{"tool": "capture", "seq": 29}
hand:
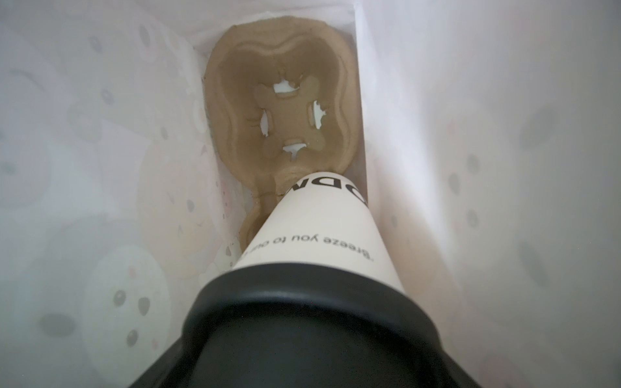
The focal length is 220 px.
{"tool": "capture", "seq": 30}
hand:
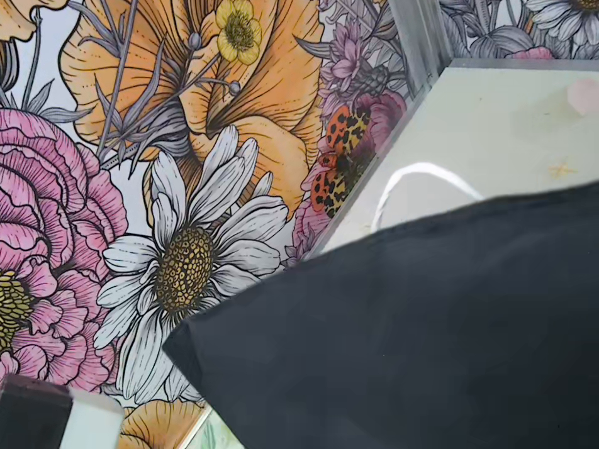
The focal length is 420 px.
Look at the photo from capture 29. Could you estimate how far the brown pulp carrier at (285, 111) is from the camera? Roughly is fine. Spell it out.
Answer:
Nineteen centimetres
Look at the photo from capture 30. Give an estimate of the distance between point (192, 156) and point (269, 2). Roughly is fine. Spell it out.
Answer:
Seventeen centimetres
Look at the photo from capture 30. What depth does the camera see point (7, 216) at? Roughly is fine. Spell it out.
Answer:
Thirty-four centimetres
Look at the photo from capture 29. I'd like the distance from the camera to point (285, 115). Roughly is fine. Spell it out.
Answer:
Nineteen centimetres
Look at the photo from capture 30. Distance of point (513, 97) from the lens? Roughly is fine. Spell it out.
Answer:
Fifty-seven centimetres
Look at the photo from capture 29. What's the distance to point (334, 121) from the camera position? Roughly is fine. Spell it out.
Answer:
Seventeen centimetres
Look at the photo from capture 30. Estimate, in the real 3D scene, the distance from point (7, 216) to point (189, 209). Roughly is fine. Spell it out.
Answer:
Nineteen centimetres
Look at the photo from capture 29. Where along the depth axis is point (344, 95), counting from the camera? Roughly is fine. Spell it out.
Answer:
Sixteen centimetres
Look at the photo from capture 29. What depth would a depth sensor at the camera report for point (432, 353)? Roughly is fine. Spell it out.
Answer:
Six centimetres
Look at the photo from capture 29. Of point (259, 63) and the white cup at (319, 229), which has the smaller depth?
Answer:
The white cup at (319, 229)
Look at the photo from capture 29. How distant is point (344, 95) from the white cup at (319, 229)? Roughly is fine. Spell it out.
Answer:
Eleven centimetres
